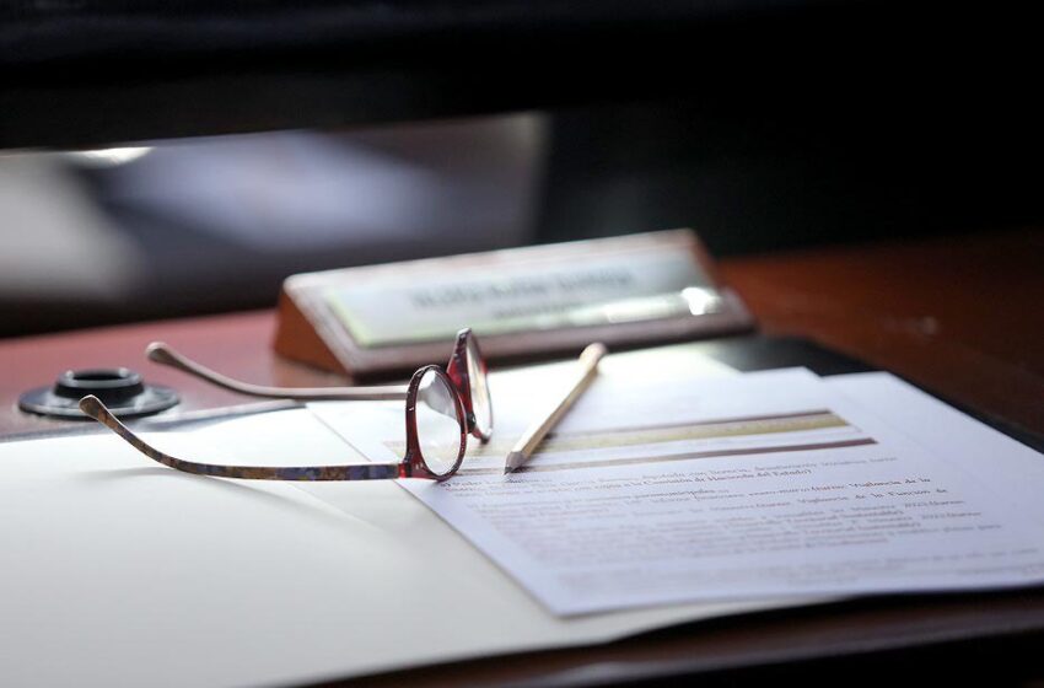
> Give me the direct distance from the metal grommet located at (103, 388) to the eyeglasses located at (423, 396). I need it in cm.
14.2 cm
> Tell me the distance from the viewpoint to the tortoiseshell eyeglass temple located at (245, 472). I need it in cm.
81.0 cm
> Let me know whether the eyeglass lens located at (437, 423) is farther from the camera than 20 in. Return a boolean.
true
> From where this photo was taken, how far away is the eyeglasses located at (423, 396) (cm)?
90.8 cm
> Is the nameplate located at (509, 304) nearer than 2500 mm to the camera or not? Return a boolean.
true
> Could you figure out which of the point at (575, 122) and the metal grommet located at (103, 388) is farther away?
the point at (575, 122)
